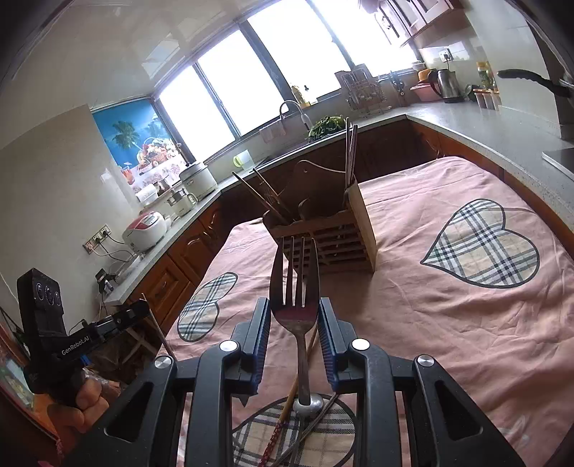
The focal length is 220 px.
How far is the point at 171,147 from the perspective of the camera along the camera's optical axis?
6.765ft

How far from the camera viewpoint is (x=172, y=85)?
175.4cm

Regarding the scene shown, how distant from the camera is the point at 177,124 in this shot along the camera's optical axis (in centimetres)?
207.1

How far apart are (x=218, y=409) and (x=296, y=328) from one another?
7.5 centimetres

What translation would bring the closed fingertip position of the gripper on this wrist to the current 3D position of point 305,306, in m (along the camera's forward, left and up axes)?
(-0.008, -0.007, 0.003)

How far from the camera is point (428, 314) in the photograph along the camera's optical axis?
22.5 centimetres

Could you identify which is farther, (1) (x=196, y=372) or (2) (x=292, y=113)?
(2) (x=292, y=113)

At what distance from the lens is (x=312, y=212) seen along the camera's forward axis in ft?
1.07

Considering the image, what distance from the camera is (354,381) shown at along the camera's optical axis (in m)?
0.06

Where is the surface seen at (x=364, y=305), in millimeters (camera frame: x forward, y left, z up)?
(291, -102, -82)

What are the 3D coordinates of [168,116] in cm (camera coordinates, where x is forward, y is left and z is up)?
(198.5, 145.7, 153.6)

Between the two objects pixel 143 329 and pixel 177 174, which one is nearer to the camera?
pixel 143 329

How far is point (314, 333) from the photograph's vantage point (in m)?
0.29

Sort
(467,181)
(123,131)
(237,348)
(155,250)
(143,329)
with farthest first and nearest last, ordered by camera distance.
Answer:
(123,131), (155,250), (143,329), (467,181), (237,348)

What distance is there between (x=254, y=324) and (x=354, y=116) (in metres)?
1.80

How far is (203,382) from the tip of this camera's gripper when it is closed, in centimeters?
7.9

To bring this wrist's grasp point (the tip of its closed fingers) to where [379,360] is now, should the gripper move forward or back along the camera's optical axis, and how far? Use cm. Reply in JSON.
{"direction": "back", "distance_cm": 6.4}

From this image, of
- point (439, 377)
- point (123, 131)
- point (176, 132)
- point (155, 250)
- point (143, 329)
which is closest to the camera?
point (439, 377)

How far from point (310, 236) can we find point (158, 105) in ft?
9.10

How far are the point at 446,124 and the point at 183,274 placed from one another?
149.0 centimetres

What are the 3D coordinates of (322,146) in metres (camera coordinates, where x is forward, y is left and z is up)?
(1.269, -0.192, 0.619)

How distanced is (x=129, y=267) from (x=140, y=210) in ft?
2.24

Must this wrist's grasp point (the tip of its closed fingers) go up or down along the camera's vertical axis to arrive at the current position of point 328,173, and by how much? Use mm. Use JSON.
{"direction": "up", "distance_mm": 149}

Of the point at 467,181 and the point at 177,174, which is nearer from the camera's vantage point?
the point at 467,181

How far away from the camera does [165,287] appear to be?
1.06m

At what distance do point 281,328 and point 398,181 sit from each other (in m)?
0.46

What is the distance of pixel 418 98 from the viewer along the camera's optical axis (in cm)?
118.9
